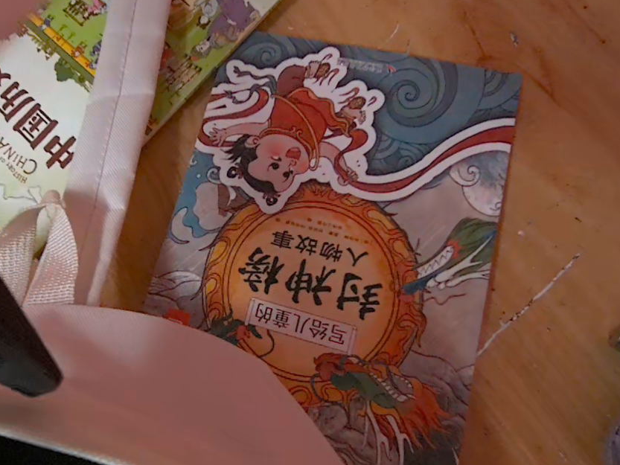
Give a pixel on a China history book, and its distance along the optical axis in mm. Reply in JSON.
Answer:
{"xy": [50, 85], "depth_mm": 304}

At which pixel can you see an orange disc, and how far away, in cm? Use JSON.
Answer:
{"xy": [336, 286], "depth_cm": 27.4}

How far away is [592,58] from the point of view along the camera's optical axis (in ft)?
1.097

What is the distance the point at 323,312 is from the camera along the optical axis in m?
0.269

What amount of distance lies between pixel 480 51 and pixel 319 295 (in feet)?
0.563

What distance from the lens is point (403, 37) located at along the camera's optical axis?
0.336 meters

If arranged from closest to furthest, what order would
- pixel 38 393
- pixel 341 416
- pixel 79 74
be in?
pixel 38 393, pixel 341 416, pixel 79 74

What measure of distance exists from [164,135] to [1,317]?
0.215m

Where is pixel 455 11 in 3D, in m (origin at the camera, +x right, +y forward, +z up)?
(0.083, 0.343, 0.124)

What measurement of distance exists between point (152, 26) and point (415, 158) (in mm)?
177

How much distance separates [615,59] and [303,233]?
203mm

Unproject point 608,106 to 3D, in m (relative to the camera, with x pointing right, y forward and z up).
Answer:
(0.160, 0.324, 0.063)

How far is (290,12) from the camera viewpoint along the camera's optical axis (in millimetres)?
340

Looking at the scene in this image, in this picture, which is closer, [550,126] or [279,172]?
[279,172]

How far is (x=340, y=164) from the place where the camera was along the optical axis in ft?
0.978

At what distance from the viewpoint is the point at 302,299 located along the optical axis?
270 millimetres

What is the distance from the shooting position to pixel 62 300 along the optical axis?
0.757 feet

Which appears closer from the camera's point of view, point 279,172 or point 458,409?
point 458,409

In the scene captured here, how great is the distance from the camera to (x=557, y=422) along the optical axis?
263 mm
